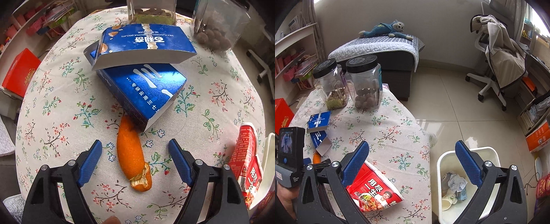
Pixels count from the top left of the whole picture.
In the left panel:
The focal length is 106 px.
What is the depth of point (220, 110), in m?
0.116
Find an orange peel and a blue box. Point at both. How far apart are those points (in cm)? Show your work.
Orange peel: at (133, 154), depth ≈ 9.7 cm
Blue box: at (144, 93), depth ≈ 8.8 cm
Difference in the image plane ≈ 5.8 cm
Depth difference = 9.7 - 8.8 = 0.9 cm
Distance = √(difference in the image plane² + depth difference²) = √(5.8² + 0.9²) = 5.9 cm
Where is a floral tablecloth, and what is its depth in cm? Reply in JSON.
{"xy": [60, 112], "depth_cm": 13.4}
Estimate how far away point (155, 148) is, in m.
0.114
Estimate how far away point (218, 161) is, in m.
0.100
